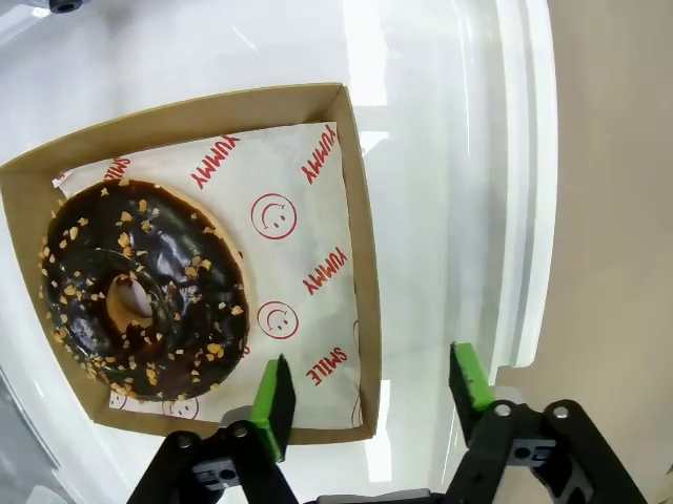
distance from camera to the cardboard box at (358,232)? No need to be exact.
approx. 13 cm
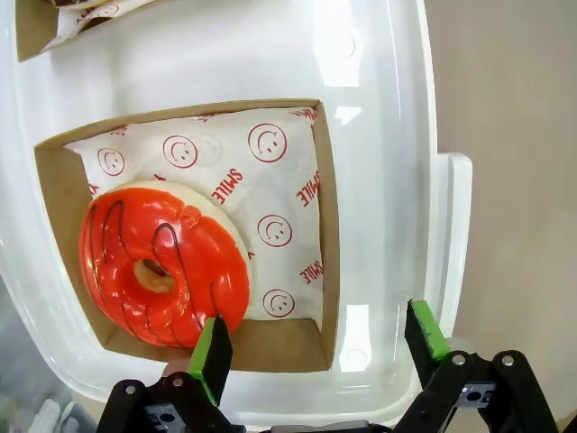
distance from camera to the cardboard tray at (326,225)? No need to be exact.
approx. 15 cm
